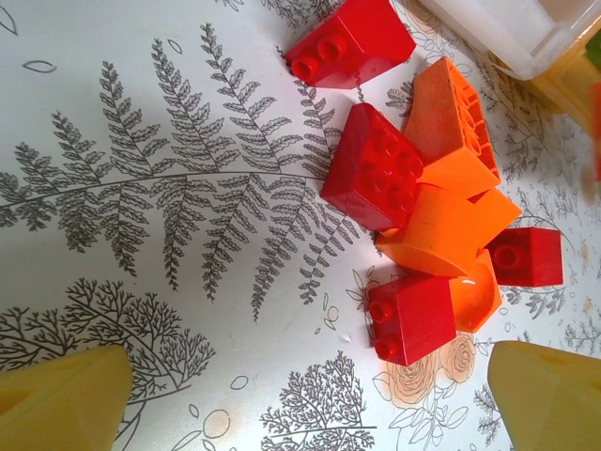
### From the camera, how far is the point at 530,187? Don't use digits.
twenty-seven centimetres

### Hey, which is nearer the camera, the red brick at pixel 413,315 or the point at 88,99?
the point at 88,99

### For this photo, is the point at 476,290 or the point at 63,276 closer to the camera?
the point at 63,276

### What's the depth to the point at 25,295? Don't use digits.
nine centimetres

